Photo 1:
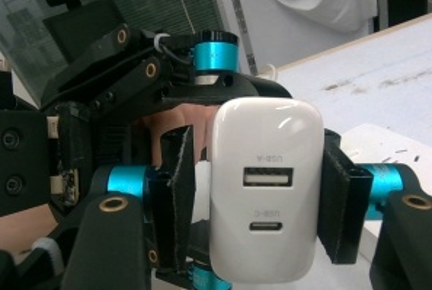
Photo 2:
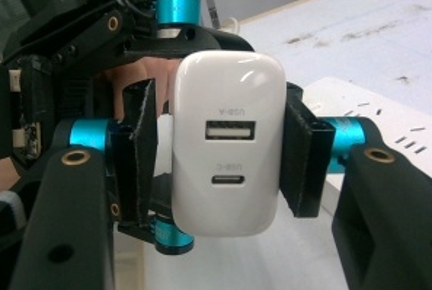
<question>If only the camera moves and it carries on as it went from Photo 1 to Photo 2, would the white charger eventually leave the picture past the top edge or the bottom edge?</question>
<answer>the top edge</answer>
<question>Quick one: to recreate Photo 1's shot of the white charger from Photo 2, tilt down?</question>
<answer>no</answer>
